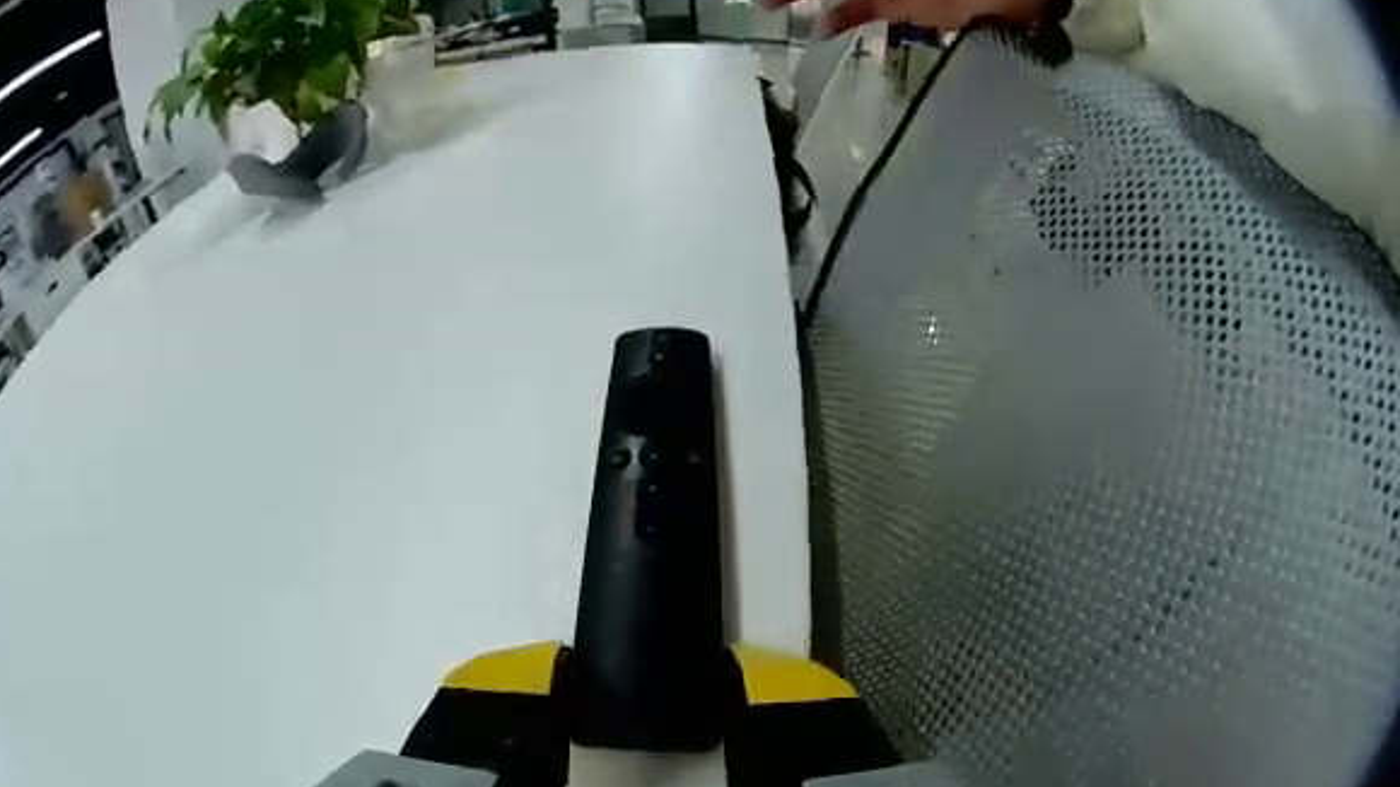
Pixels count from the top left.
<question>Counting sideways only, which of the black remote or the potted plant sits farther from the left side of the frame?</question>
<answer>the black remote</answer>
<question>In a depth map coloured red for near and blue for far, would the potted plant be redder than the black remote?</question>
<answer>no</answer>
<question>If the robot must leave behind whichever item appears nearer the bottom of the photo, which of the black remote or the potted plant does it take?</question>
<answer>the potted plant</answer>
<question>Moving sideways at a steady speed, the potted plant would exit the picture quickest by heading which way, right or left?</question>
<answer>left</answer>
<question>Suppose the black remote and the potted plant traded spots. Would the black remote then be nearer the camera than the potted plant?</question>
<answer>no</answer>
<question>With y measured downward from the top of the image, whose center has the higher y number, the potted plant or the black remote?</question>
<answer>the black remote</answer>
